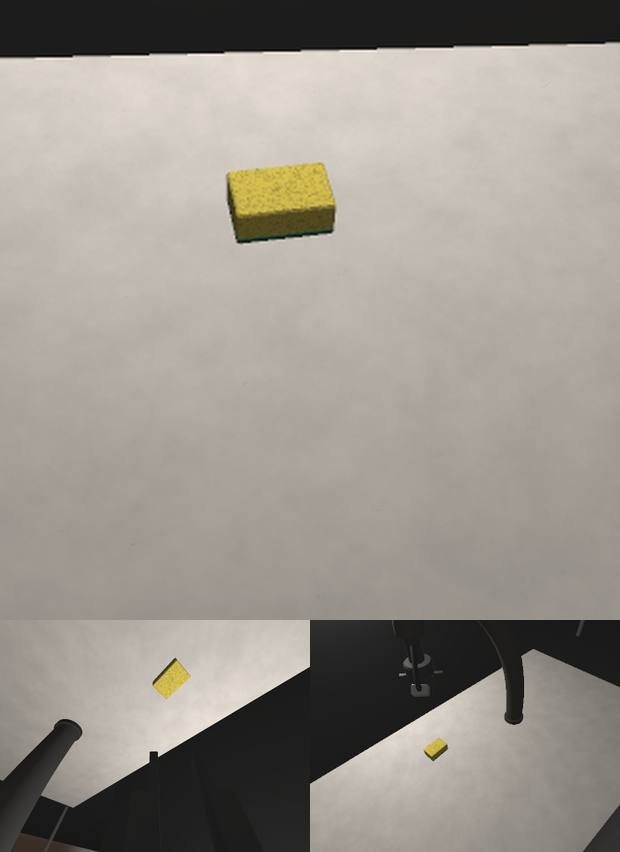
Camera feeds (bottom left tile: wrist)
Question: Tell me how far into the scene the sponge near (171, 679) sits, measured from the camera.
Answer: It's 0.37 m away.

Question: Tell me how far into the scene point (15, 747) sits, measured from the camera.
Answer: It's 0.56 m away.

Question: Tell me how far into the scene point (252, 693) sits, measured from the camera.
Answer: It's 0.43 m away.

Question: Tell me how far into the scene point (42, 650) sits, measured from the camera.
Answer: It's 0.36 m away.

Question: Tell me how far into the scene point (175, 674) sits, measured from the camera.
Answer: It's 0.36 m away.

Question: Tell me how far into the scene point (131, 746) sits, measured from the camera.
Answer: It's 0.56 m away.

